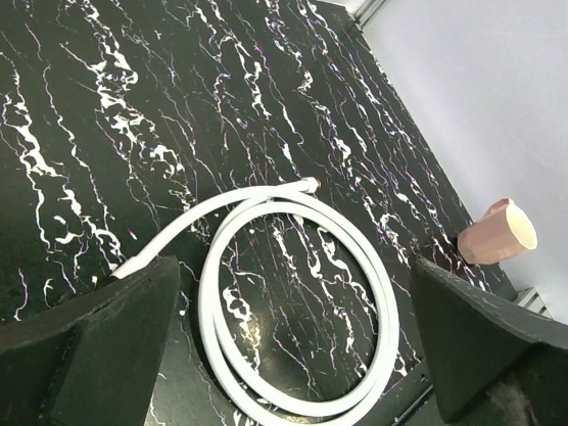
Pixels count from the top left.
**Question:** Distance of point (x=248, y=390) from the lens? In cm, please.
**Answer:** 41.5

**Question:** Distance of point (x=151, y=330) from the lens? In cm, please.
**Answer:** 12.4

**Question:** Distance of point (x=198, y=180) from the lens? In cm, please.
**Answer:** 49.5

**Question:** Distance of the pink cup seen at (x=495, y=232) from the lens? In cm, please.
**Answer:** 65.4

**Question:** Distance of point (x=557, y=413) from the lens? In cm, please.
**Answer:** 6.5

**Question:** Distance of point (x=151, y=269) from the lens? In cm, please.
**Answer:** 12.6

